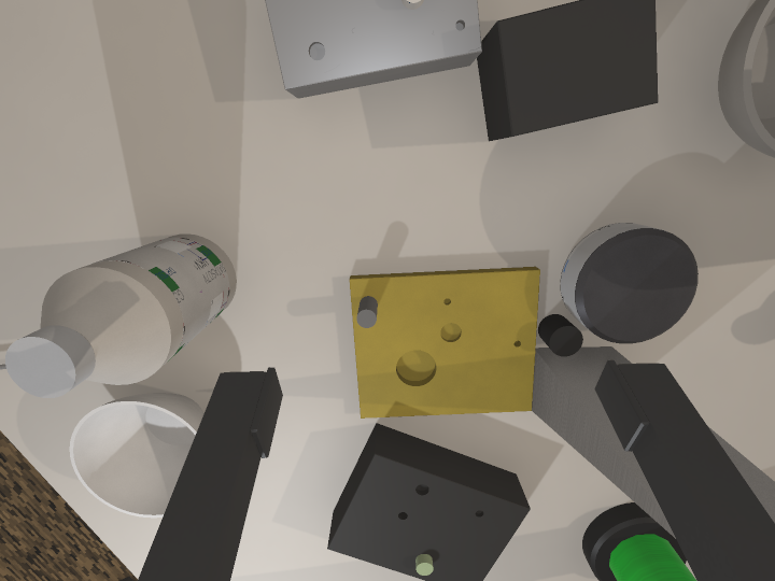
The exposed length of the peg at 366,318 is 3.0 cm.
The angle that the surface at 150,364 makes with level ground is 54°.
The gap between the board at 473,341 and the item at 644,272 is 1.8 cm.
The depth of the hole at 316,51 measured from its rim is 0.4 cm.
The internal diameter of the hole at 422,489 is 1.1 cm.
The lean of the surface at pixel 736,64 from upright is 6°.
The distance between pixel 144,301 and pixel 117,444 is 19.4 cm.
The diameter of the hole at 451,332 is 1.6 cm.
